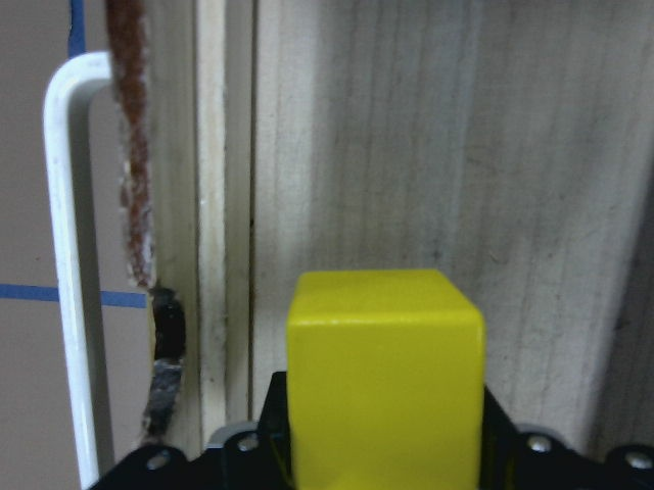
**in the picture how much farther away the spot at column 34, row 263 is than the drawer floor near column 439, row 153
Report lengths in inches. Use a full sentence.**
Depth-wise, the spot at column 34, row 263 exceeds the drawer floor near column 439, row 153 by 5.6in.

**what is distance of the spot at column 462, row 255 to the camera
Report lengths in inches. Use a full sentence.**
Measured from the camera, the spot at column 462, row 255 is 7.0in away.

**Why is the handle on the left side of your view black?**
The handle on the left is actually white, not black.

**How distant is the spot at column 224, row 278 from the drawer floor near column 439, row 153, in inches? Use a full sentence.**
The Euclidean distance from the drawer floor near column 439, row 153 to the spot at column 224, row 278 measures 3.5in.

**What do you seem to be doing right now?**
I seem to be putting a yellow block into a wooden drawer or taking it out.

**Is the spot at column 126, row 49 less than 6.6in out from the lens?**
yes

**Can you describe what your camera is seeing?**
A bright yellow block is held between dark gripper fingers above a pale wooden surface, with worn wooden edges and a white handle on the left.

